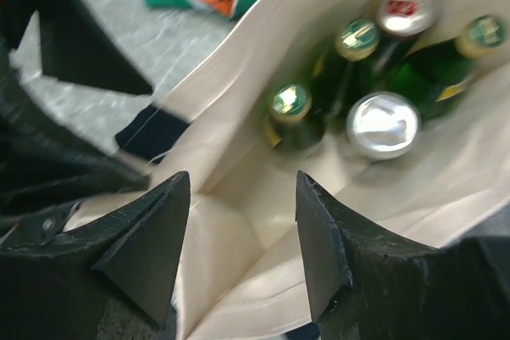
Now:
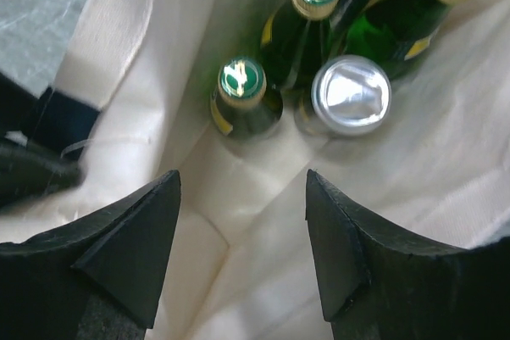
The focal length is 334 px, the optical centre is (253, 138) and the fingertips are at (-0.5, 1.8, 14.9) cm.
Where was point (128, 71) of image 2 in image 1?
[223, 94]
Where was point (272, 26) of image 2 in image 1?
[322, 63]
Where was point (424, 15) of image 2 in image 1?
[455, 64]
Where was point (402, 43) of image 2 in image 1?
[435, 86]
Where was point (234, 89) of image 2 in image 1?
[283, 107]
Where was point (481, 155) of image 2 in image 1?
[481, 178]
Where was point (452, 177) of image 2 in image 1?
[455, 195]
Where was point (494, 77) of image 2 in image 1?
[501, 119]
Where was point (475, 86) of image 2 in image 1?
[490, 124]
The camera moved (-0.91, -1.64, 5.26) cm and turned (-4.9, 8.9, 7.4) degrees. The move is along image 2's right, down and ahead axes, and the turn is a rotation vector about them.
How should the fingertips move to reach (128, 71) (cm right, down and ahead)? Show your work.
In image 1: (223, 94)
Lens distortion: too large to triangulate
Depth ~ 14.8 cm
Right of the camera = (x - centre x) * depth / focal length = (128 - 253) * 14.8 / 334 = -5.5 cm
Down from the camera = (y - centre y) * depth / focal length = (71 - 138) * 14.8 / 334 = -3.0 cm
Offset = (right, down, depth) - fingertips = (-5.5, -3.0, 14.8) - (-0.5, 1.8, 14.9) = (-5.0, -4.8, -0.1) cm
Between the fingers? no
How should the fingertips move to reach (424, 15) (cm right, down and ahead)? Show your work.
In image 1: (455, 64)
Lens distortion: small
With the camera's turn undone = (455, 64) rotated by (4.9, -8.9, -7.4) degrees = (382, 19)
Parallax in x = 382 - 424 = -42 px
Pixels from centre = 382 - 253 = 129 px
Depth = (focal length * move right - pixels from centre * move ahead) / parallax = (334 * (-0.91) - 129 * 5.26) / (-42) = (-303.94 - 678.54) / (-42) = -982.48 / (-42) = 23.4 cm
Right of the camera ~ 12.2 cm
Down from the camera ~ -8.7 cm
Offset = (right, down, depth) - fingertips = (12.2, -8.7, 23.4) - (-0.5, 1.8, 14.9) = (12.7, -10.5, 8.5) cm
Between the fingers? no
